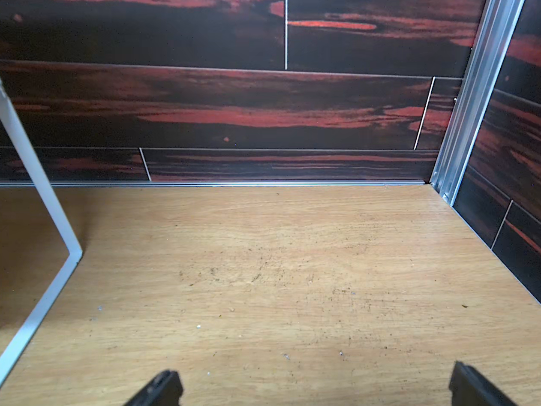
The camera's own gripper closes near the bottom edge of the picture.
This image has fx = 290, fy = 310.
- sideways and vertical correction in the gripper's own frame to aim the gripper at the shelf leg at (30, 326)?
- 23.0 centimeters left and 9.0 centimeters down
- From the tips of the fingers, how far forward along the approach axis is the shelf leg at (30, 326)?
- 10.9 centimeters
